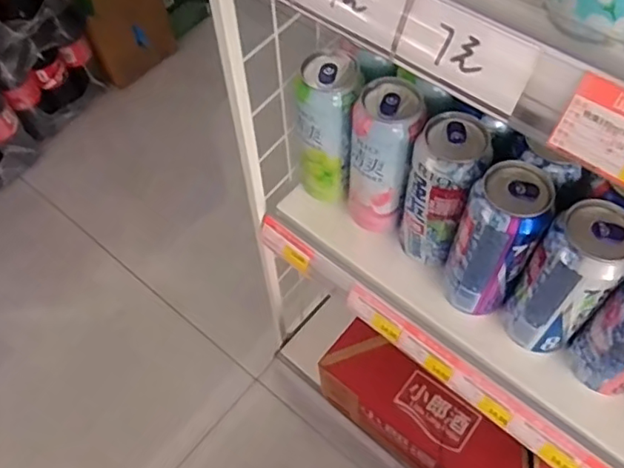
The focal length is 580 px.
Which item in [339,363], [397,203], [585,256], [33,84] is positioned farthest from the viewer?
[33,84]

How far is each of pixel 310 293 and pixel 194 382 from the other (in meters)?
0.602

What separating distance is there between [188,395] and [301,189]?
963 mm

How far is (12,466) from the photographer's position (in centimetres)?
121.2

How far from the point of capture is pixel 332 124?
53.7cm

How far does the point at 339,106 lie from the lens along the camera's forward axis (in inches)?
20.46

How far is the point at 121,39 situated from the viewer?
1.370 m

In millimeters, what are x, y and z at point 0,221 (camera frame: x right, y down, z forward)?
(-703, -28, 1299)

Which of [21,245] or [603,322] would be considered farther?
[21,245]

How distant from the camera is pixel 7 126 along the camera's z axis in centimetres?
124.2

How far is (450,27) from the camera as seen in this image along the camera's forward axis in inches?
11.20

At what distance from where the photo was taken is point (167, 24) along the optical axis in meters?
1.421

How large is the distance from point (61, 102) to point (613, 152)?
1.360 meters

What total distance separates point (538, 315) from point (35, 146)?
1219 millimetres

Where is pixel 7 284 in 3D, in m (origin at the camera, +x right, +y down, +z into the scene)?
(-0.683, 0.114, 1.293)

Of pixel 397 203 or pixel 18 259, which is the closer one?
pixel 397 203

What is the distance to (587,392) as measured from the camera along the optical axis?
569 mm

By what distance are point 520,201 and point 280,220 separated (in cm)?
29.2

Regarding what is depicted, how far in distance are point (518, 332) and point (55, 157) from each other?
3.884 ft

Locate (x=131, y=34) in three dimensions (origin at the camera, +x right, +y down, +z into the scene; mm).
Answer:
(-432, -478, 1379)

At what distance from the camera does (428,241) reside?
0.552 m

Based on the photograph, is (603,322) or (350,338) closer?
(603,322)

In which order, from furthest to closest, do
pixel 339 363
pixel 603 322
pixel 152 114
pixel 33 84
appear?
pixel 152 114 → pixel 33 84 → pixel 339 363 → pixel 603 322
